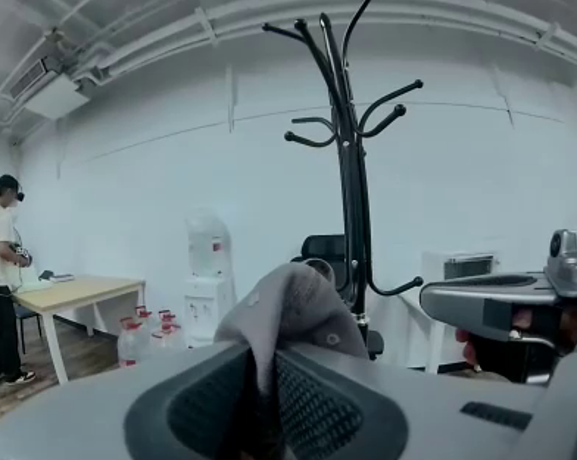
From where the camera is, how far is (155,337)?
138.5cm

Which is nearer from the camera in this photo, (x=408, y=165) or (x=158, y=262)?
(x=408, y=165)

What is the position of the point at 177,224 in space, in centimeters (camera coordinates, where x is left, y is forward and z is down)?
(101.2, 188.5, -5.6)

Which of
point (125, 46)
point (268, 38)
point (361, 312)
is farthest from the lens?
point (268, 38)

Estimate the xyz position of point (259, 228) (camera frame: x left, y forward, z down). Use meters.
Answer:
(0.229, 1.777, -0.012)

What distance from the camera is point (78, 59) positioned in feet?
4.739

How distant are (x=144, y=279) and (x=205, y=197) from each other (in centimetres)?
106.1

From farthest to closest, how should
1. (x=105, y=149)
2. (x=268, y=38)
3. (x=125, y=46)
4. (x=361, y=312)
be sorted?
(x=105, y=149) > (x=268, y=38) > (x=125, y=46) > (x=361, y=312)

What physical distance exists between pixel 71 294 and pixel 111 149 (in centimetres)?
170.8

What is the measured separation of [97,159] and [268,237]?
92.19 inches

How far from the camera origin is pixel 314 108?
1743mm

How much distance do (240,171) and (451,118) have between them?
1849 millimetres

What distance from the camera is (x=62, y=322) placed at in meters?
2.217

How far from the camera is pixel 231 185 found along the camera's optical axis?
5.965 feet

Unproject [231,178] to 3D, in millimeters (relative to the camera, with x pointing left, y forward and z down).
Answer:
(473, 1820, -440)

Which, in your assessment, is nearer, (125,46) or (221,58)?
(125,46)

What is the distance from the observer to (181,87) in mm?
1933

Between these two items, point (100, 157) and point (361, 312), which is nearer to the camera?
point (361, 312)

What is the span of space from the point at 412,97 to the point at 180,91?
7.232 ft

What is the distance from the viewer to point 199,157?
187.1 centimetres

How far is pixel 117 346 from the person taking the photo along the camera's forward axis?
1946 millimetres

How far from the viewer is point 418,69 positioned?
1.643m

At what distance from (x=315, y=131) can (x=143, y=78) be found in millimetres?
2178
